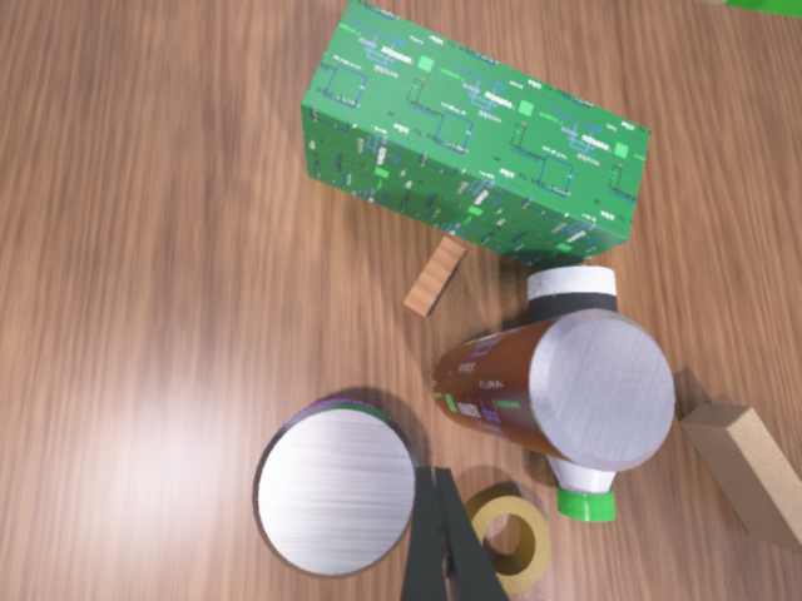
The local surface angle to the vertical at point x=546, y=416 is 45°.
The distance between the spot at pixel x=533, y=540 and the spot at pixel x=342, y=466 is 12.2 cm.
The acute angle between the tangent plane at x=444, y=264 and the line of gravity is 90°.
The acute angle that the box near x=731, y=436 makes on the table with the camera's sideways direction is 59°.
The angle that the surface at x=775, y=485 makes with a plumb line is 89°.
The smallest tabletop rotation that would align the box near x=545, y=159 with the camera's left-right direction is 19°.
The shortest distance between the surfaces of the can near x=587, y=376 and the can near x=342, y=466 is 2.8 cm.
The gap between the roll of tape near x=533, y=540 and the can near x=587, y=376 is 3.7 cm.
